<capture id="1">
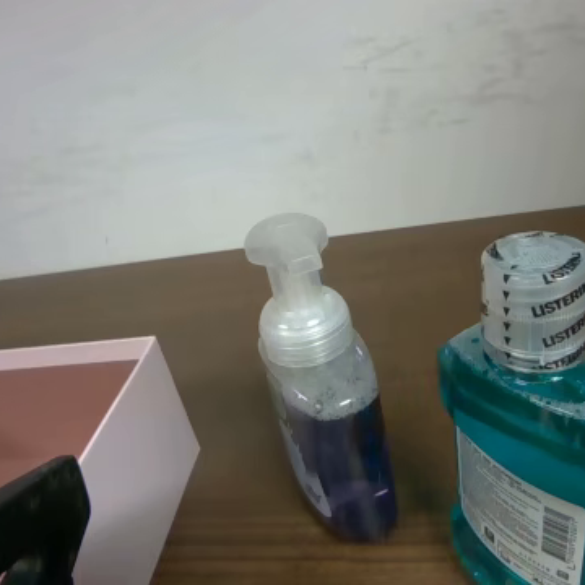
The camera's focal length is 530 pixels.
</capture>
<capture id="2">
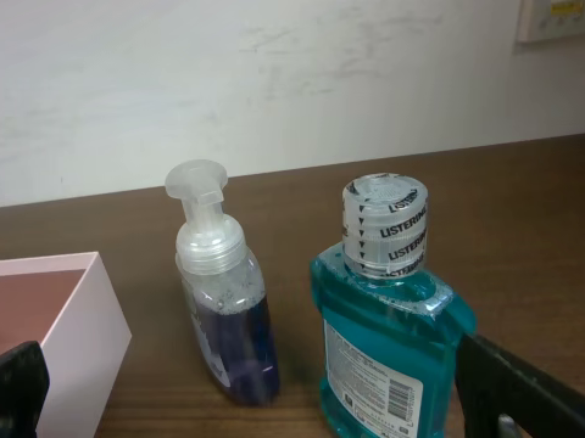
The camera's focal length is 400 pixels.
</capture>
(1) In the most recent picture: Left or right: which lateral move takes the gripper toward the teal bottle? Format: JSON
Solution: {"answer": "right"}
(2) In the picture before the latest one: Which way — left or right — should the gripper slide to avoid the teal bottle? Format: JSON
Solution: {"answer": "left"}
